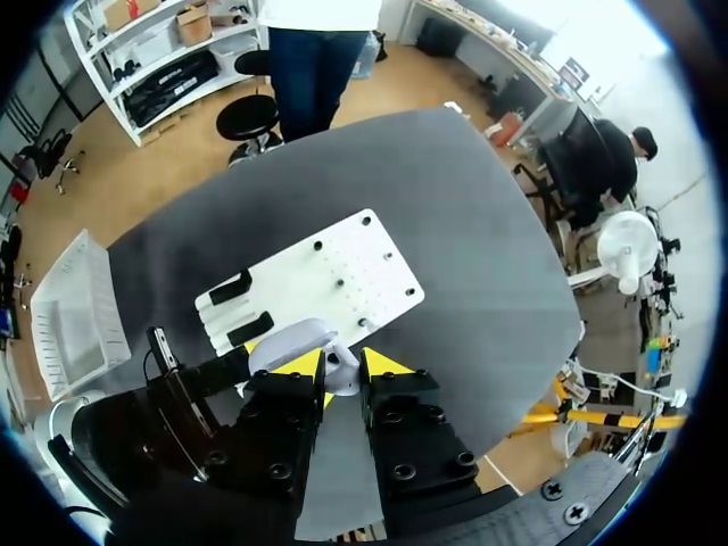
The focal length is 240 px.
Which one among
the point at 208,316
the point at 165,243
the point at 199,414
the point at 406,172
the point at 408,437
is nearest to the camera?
the point at 408,437

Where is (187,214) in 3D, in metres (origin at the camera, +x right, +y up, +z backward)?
(-0.273, 0.085, -0.329)

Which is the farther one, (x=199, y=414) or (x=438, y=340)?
(x=438, y=340)

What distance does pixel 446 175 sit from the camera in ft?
1.340

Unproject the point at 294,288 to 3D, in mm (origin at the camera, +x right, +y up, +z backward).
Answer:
(-76, -31, -316)

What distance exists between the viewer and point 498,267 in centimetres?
37.5

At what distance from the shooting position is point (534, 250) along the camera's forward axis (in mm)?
400

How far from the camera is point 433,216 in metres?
0.380

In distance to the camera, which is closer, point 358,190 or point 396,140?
point 358,190

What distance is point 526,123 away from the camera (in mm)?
1309

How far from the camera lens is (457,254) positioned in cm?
36.9

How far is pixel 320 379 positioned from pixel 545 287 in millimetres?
512

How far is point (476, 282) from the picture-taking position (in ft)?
1.187

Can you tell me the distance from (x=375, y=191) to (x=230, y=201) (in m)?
0.237

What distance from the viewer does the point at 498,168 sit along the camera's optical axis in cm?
44.2

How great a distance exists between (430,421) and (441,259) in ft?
1.060

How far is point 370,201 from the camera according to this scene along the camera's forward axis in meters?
0.371

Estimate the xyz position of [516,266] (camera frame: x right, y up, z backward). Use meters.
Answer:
(0.319, -0.003, -0.383)

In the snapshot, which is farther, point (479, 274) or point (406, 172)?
point (406, 172)

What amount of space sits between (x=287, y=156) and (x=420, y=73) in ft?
7.275

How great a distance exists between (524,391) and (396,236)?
0.394 meters

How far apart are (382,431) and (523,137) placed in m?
2.541

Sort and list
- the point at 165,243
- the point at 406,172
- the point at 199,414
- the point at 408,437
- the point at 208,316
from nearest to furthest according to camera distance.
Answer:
the point at 408,437 → the point at 199,414 → the point at 208,316 → the point at 165,243 → the point at 406,172
